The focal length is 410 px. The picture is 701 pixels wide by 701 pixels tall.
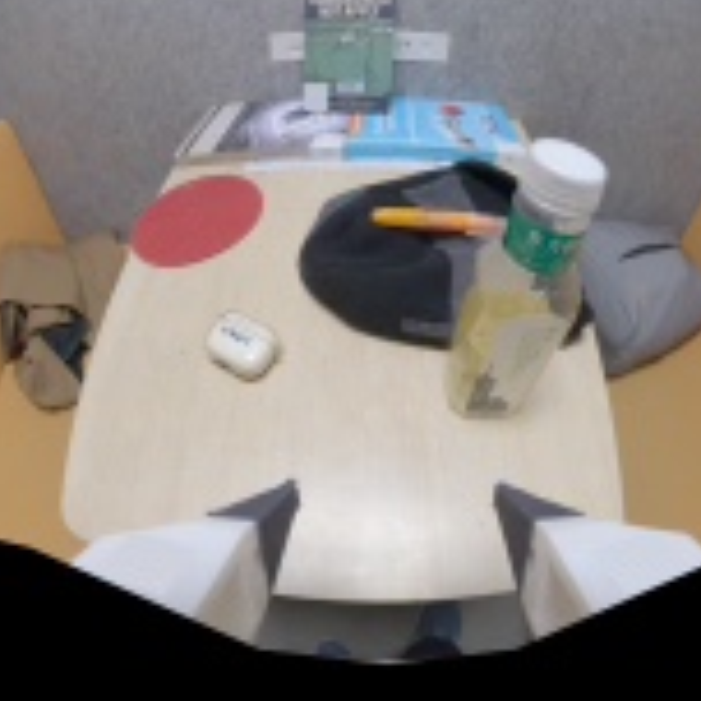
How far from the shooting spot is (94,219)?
81.0 cm

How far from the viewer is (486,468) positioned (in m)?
0.27

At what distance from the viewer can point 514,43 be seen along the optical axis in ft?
1.52

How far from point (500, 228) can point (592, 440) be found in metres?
0.21

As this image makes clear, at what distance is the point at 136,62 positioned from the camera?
0.50m

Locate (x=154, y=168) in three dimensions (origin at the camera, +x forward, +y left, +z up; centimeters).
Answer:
(70.1, 41.6, 36.0)

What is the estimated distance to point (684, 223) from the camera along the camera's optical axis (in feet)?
2.29

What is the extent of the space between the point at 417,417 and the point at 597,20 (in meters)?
0.68

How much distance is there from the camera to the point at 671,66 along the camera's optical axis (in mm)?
402

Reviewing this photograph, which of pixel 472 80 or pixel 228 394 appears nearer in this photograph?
pixel 228 394

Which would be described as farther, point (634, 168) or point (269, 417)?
point (634, 168)

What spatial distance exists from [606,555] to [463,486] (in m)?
0.20

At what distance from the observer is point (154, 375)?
318 millimetres

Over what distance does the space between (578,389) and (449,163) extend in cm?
34.7

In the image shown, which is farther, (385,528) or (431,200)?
(431,200)

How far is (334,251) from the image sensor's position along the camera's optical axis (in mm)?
347

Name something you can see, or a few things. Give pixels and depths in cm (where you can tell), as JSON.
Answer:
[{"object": "grey cushion", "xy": [643, 297], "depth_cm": 53.7}, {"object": "black cap", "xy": [398, 265], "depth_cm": 32.5}, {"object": "pale wooden table", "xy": [334, 454], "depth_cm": 27.8}, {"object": "orange pen", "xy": [435, 219], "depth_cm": 35.0}, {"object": "red disc", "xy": [196, 219], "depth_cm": 43.4}, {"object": "clear plastic bottle", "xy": [518, 279]}]

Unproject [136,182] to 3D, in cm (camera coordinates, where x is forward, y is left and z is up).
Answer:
(72.7, 47.5, 34.5)
